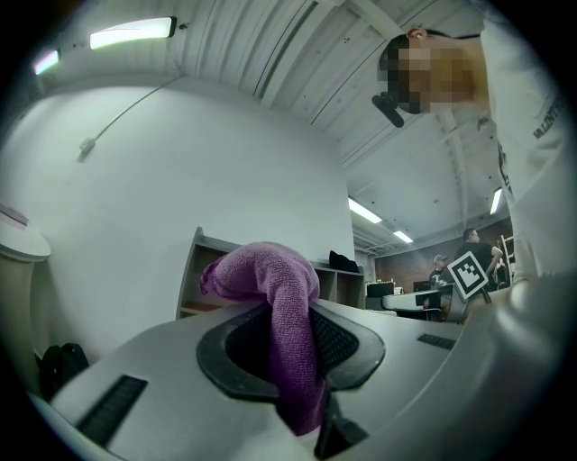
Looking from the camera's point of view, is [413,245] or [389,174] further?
[413,245]

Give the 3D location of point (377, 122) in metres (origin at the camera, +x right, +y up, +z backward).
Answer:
(0.989, 1.211, -1.109)

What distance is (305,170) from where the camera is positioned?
97.8cm

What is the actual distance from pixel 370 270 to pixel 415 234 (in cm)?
201.6

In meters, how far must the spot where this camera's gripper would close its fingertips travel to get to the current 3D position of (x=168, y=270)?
0.58

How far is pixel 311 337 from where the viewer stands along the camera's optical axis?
76 millimetres

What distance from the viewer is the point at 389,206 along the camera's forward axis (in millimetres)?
2415

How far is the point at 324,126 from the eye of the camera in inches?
52.61

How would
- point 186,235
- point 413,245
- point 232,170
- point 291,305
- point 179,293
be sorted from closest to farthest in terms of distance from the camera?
point 291,305 → point 179,293 → point 186,235 → point 232,170 → point 413,245

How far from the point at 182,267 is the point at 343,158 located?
2.03 meters

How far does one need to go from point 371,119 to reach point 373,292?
2.94m

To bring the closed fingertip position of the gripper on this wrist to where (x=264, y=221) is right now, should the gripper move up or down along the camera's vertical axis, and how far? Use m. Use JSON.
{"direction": "up", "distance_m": 0.101}

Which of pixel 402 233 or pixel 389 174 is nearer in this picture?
pixel 389 174

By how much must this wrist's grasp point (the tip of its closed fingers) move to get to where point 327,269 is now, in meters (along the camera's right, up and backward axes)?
(0.176, -0.132, -0.501)

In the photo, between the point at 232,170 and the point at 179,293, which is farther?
the point at 232,170

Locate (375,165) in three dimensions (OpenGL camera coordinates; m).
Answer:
(1.238, 0.929, -1.631)

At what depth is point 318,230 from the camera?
2.797ft

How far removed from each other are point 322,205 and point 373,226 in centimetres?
287.5

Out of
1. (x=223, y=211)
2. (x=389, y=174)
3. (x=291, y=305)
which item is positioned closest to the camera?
(x=291, y=305)

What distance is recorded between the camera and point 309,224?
0.83m

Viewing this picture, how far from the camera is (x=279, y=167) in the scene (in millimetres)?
854

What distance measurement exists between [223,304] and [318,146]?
4.852ft

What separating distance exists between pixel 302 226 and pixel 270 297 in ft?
2.37

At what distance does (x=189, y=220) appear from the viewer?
513 mm

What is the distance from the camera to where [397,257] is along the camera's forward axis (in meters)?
4.26

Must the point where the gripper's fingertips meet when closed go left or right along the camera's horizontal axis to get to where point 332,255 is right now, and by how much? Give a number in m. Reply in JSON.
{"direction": "right", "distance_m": 0.245}

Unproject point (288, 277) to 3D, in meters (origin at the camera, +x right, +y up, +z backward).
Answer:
(0.000, -0.031, -0.086)
